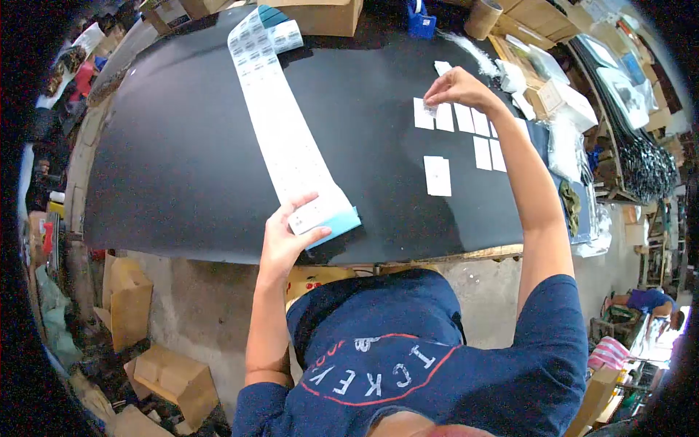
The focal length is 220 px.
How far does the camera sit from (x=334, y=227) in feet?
1.099

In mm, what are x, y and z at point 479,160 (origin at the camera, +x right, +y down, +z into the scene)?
(240, -112, 402)

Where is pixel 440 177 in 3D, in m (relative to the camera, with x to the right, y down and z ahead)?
(0.144, -0.071, 0.388)

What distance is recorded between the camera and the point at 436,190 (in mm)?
384

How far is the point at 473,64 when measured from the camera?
1.422 feet

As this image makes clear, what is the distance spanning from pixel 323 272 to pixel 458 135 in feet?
1.292

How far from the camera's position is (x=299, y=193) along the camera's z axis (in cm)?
34.2

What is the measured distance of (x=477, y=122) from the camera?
1.362ft

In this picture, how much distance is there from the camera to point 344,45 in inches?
16.46

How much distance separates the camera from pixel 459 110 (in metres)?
0.415

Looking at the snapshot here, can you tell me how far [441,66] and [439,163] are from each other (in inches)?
10.30

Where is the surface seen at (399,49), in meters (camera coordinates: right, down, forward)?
(0.091, -0.401, 0.425)

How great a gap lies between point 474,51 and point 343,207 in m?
0.554

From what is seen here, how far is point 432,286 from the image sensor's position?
44.2cm

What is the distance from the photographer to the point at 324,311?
396 mm
